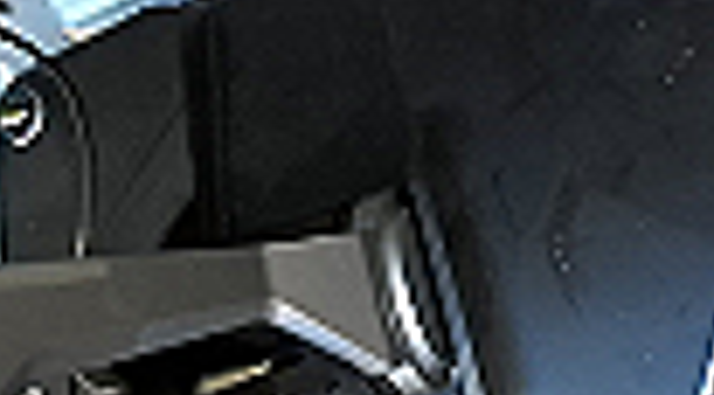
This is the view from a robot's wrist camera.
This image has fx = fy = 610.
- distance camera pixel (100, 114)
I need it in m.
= 0.563
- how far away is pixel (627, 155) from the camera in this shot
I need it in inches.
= 14.6
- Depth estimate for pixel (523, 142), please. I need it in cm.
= 40.0
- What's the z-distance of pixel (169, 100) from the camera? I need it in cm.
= 53.3
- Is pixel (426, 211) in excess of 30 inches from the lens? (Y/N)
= N
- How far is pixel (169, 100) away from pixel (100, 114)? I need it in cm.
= 7.7
